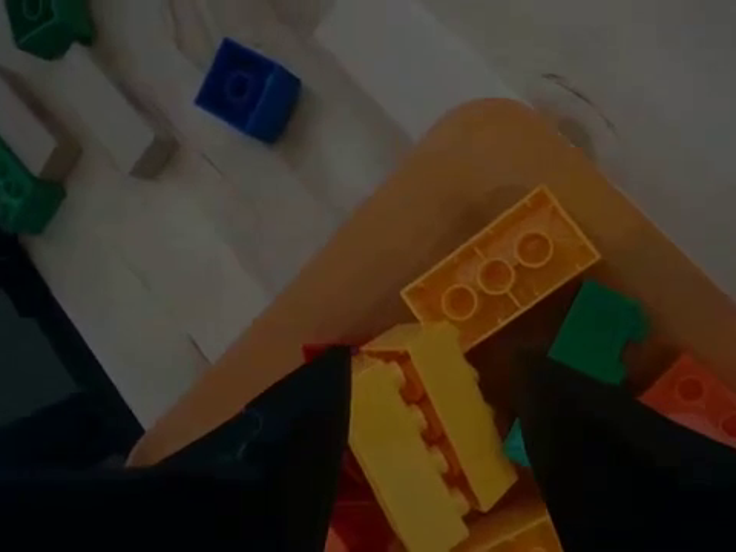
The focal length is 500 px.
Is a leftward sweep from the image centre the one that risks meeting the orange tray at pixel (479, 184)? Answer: no
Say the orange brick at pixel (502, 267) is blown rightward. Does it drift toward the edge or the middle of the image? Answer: the edge
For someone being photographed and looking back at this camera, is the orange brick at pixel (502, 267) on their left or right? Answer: left
